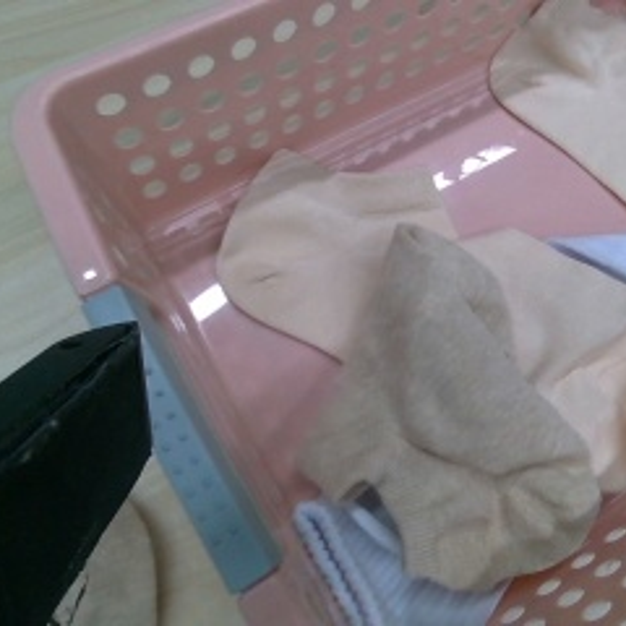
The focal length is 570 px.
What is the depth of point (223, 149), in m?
0.22
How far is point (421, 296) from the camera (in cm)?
19.5
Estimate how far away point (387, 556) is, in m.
0.18
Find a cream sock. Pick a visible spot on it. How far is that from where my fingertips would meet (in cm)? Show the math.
Where the fingertips would meet: at (418, 350), depth ≈ 11.4 cm
Cream sock: at (319, 215), depth ≈ 23.2 cm
Ahead = object depth − fingertip depth = 23.2 − 11.4 = 11.8 cm
Right of the fingertips ≈ -3.0 cm
Down from the fingertips ≈ -4.8 cm
Distance = √(ahead² + right² + down²) = √(11.8² + (-3.0)² + (-4.8)²) = 13.1 cm
